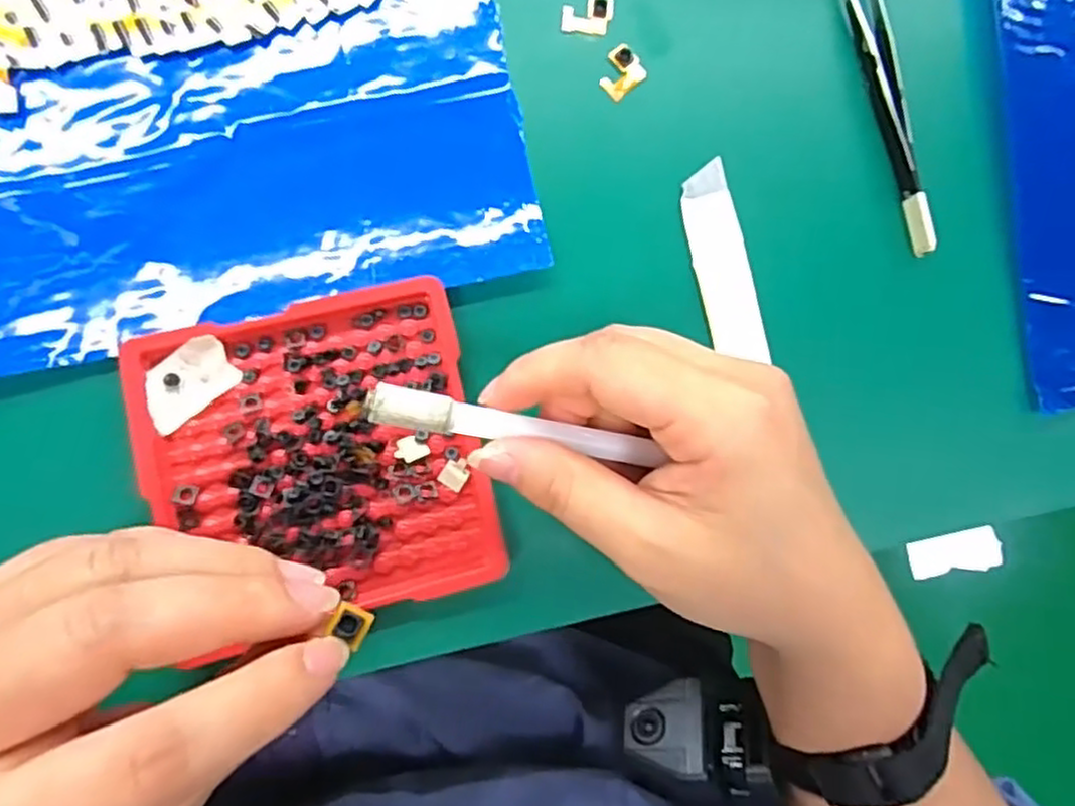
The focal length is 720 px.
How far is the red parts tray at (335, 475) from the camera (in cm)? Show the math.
Endpoints: (151, 517), (477, 444)
Physical span ≈ 10.6 cm
Span in pixels = √((477 - 151)² + (517 - 444)²) = 334 px
Depth = focal length × physical span / span in pixels = 720 × 10.6 / 334 = 22.9 cm
